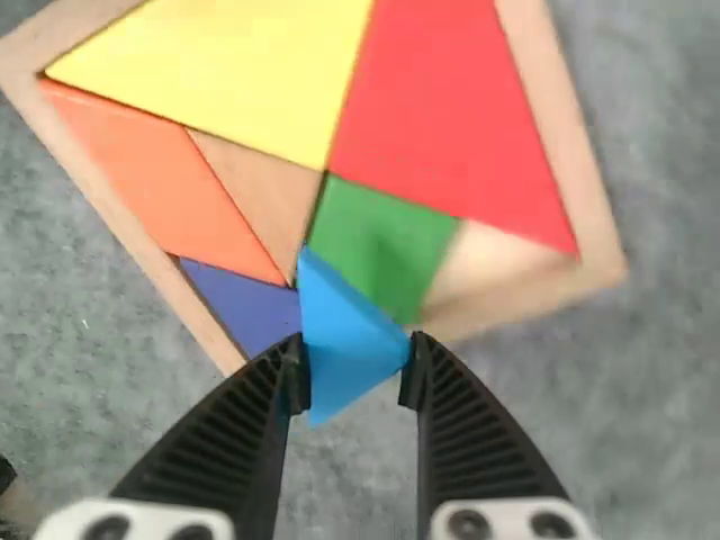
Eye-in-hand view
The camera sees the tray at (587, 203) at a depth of 13.5 centimetres.
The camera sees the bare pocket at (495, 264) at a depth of 15.0 centimetres.
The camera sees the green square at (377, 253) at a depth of 14.4 centimetres.
